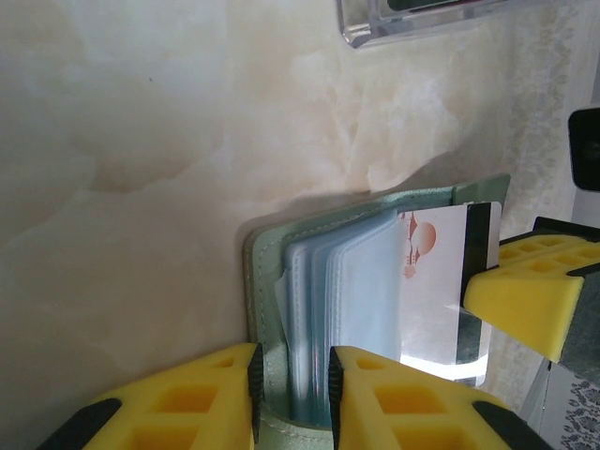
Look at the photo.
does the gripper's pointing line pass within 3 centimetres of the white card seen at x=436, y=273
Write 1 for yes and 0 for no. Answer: 0
